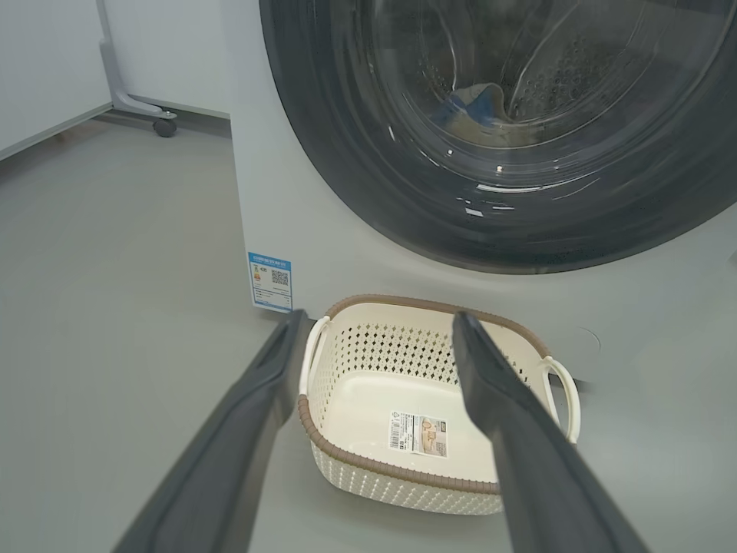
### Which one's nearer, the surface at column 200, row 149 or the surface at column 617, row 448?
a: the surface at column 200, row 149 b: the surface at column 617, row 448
b

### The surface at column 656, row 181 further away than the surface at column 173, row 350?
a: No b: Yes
a

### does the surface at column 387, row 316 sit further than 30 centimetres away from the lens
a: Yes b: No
a

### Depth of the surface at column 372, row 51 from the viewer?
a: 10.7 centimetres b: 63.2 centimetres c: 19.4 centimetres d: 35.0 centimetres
d

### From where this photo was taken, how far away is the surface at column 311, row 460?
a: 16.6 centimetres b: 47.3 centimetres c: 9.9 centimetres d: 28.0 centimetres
b

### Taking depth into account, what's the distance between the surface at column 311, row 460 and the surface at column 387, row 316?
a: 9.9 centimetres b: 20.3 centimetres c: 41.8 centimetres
b

